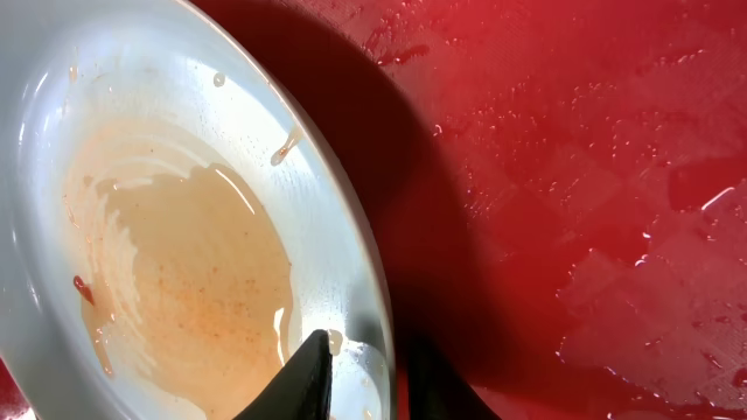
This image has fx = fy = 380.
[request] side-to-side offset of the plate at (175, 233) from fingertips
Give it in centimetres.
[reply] left: 6.1 centimetres
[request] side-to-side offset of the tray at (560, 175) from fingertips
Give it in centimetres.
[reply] right: 3.8 centimetres
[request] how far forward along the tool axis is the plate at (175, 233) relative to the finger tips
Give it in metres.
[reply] 0.032 metres
